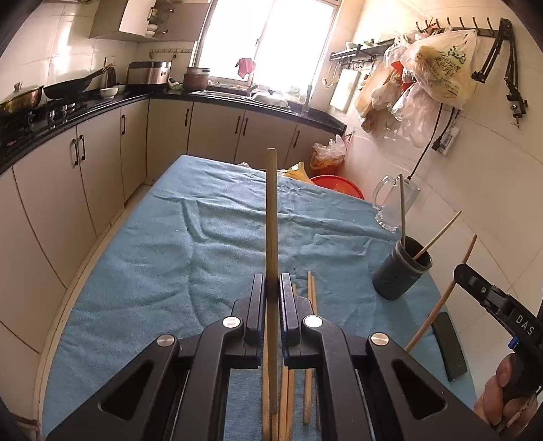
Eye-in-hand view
Next: the spot at pixel x=92, y=231 or the spot at pixel x=159, y=378, which is closer to the camera? The spot at pixel x=159, y=378.
the camera and the spot at pixel x=337, y=74 less than 60 centimetres apart? No.
How far is the spot at pixel x=270, y=87 from me, looking through this camera? Approx. 167.2 centimetres.
What distance is the spot at pixel x=326, y=303 from the camera at? Approx. 30.5 centimetres.
In three-dimensional space, how far apart are the spot at pixel x=220, y=307 and the spot at pixel x=92, y=231? Approx. 114.6 centimetres.
I'm wondering how far the spot at pixel x=159, y=378 is from the spot at pixel x=270, y=87. Approx. 205.3 centimetres.
Give me the range from the camera to the spot at pixel x=220, y=307. Approx. 25.3 centimetres.
Tell me if the spot at pixel x=275, y=78 is nearer to the camera than 80 centimetres. No.
